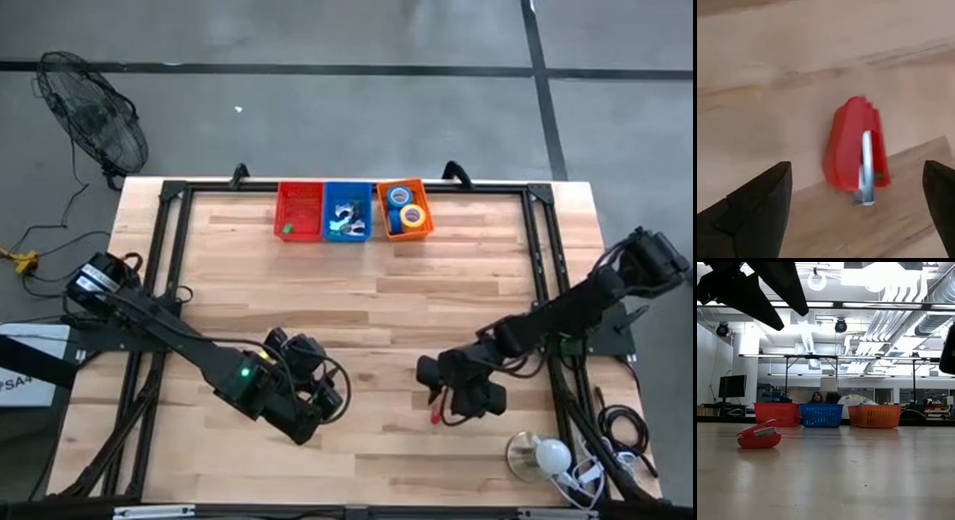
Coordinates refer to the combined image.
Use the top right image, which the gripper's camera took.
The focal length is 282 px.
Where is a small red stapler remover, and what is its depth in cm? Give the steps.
Location: (854, 151)
Edge pixels: (845, 104), (861, 205)
Size in the image = √((861 − 845)² + (205 − 104)²) = 102 px
Real size ≈ 4.4 cm
Distance from the camera = focal length × real size / size in the image = 282 × 4.4 / 102 = 12.2 cm
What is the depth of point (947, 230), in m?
0.089
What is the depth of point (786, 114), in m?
0.131
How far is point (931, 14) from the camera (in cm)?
17.0
